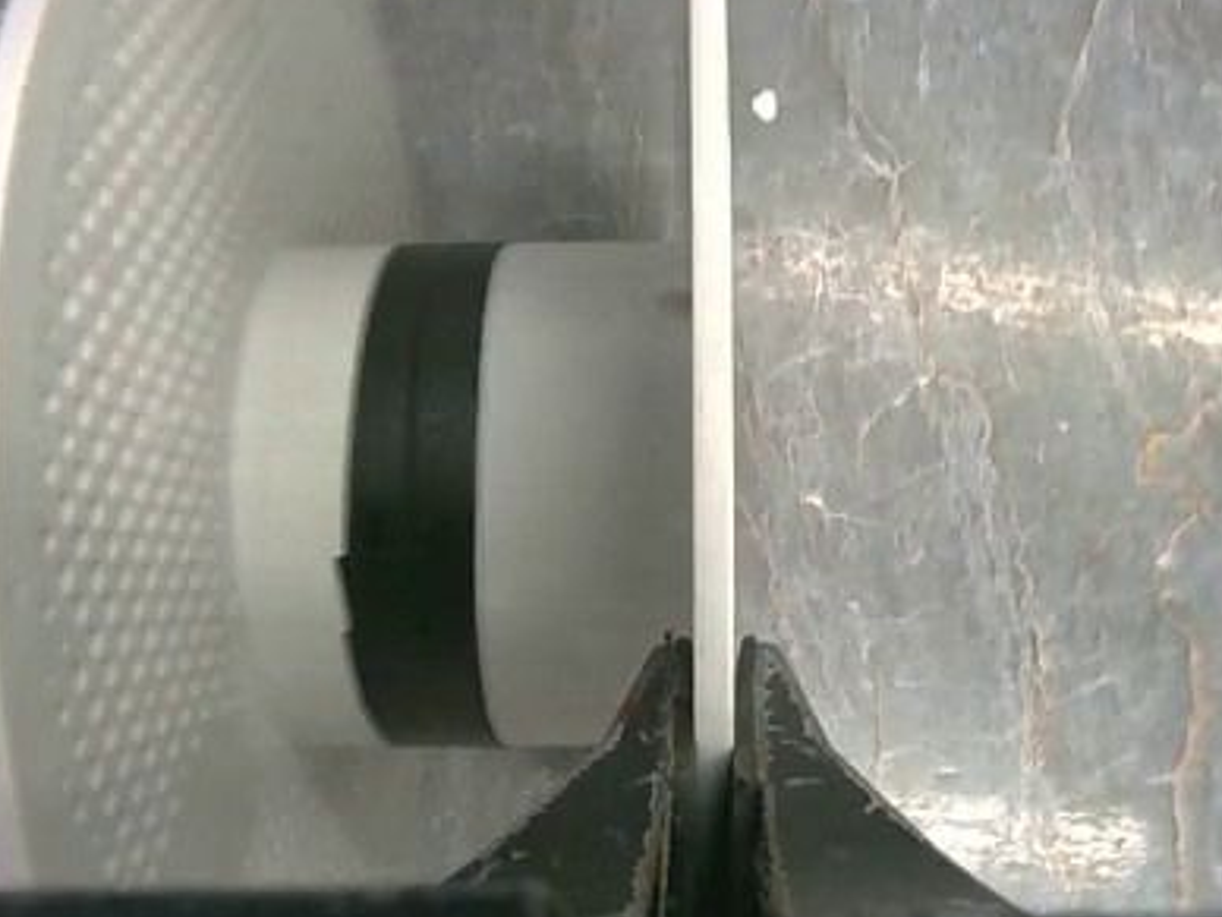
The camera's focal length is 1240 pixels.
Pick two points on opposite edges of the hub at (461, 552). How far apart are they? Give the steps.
True span: about 7.2 cm
Edges: (461, 247), (461, 742)
Span in the image = 742 - 247 = 495 px
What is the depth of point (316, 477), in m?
0.161
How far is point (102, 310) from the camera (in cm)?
12.6
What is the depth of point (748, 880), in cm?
8.0
